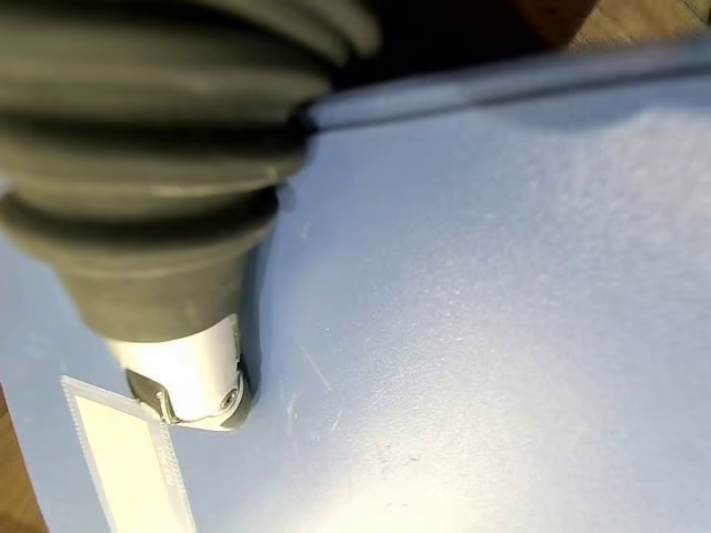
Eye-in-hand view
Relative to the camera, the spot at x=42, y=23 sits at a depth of 9 centimeters.
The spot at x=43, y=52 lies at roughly 10 centimeters from the camera.
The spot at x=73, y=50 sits 10 centimeters from the camera.
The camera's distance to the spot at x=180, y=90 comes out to 11 centimeters.
